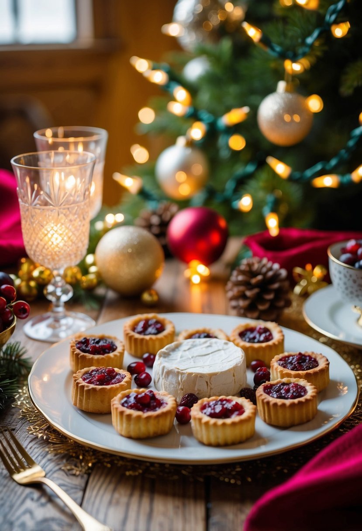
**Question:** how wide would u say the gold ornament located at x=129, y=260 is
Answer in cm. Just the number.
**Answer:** 8.3

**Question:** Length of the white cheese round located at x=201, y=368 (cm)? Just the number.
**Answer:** 8.8

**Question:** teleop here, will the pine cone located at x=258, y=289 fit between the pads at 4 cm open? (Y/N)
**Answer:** N

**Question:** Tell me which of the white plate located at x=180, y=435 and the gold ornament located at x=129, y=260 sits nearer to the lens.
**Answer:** white plate

